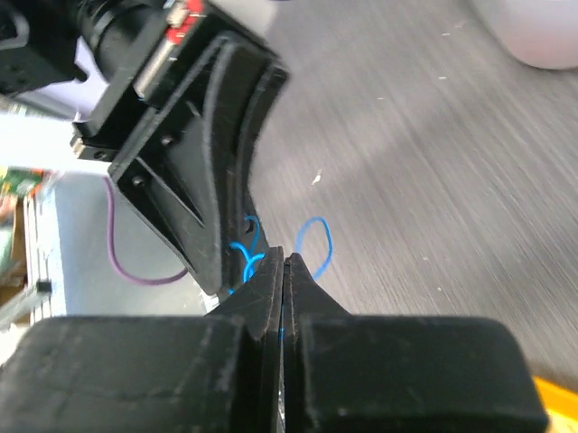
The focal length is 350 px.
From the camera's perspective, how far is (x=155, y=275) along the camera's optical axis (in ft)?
1.879

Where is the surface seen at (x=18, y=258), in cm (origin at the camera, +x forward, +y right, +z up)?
(190.6, -148.1, -23.0)

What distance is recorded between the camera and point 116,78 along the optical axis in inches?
6.35

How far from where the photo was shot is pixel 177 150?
0.592 ft

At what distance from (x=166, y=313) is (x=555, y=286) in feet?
1.630

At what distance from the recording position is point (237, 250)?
0.598ft

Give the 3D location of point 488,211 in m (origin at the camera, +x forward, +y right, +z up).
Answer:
(0.356, 0.200, 0.005)

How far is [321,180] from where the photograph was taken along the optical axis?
0.456 meters

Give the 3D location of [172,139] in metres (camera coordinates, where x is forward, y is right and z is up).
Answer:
(0.176, -0.059, 0.038)

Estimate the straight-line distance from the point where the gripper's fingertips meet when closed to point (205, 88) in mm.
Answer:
86

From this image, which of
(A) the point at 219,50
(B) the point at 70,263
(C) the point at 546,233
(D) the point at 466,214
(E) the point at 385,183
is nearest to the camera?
(A) the point at 219,50

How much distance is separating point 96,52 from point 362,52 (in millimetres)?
364

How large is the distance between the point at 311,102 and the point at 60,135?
0.308 metres

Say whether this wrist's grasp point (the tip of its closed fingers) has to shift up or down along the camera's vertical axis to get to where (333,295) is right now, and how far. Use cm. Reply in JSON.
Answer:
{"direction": "down", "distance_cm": 7.6}

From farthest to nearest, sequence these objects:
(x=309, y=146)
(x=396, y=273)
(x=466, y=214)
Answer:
(x=309, y=146), (x=396, y=273), (x=466, y=214)

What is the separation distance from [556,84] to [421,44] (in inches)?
5.96

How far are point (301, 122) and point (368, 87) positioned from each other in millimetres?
100

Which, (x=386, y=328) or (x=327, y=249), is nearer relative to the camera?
(x=386, y=328)

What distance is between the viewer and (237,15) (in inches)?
6.39

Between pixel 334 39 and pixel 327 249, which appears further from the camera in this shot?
pixel 334 39

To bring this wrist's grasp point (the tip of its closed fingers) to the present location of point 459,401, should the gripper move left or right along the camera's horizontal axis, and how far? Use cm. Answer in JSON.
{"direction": "right", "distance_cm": 1.7}

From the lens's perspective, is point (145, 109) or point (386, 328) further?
point (145, 109)

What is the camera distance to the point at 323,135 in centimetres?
46.8

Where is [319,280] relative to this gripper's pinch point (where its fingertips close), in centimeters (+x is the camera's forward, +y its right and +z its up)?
(28.4, 3.8, -6.0)

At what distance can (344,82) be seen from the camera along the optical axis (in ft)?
1.532

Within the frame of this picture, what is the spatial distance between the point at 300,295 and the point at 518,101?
37.8 centimetres

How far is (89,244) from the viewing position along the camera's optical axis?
677 millimetres
